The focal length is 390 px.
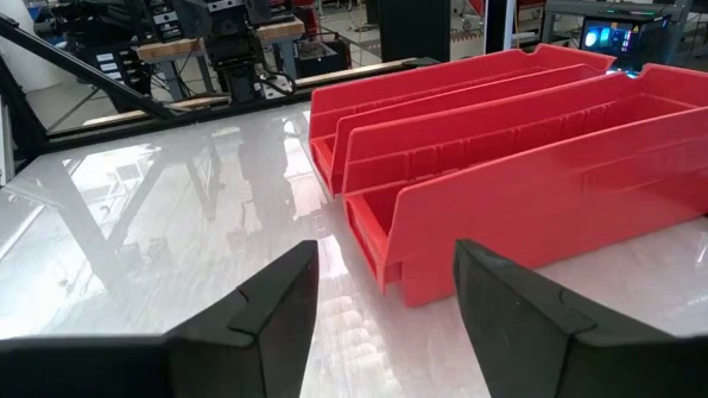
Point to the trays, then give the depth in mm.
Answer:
[530,163], 228 mm

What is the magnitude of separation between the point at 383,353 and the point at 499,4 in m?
2.48

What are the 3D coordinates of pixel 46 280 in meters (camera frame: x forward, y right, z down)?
(0.321, -0.260, 0.069)

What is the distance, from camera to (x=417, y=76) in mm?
422

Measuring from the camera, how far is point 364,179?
0.31m

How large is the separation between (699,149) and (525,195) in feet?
0.47

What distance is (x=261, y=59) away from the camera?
703 millimetres

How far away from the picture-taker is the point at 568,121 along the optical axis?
1.109 feet

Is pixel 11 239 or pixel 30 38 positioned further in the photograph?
pixel 30 38

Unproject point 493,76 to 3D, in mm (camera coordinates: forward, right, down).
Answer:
(449, 163, -143)

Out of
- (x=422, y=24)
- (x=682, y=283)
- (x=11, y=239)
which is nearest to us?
(x=682, y=283)

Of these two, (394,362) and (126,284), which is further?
(126,284)

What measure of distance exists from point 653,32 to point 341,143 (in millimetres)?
3755

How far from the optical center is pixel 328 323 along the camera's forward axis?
0.25 m

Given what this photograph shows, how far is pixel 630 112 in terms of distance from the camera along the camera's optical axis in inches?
13.99

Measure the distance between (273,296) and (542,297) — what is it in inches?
1.95

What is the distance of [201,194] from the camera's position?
16.50 inches

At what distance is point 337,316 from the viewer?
258mm
